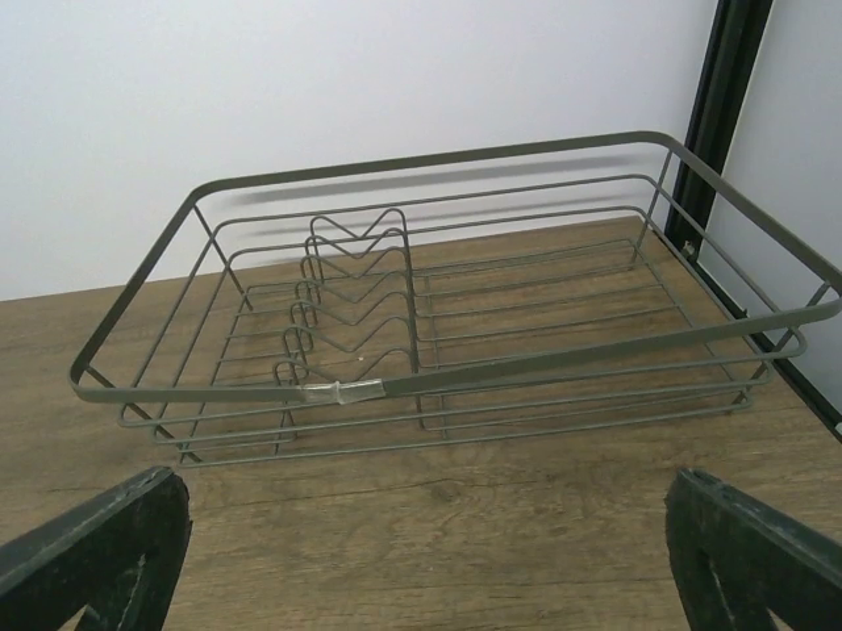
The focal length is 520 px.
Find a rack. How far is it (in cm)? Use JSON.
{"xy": [384, 327], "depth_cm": 44.7}
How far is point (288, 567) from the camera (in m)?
0.290
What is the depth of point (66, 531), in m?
0.067
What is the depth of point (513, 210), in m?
0.538
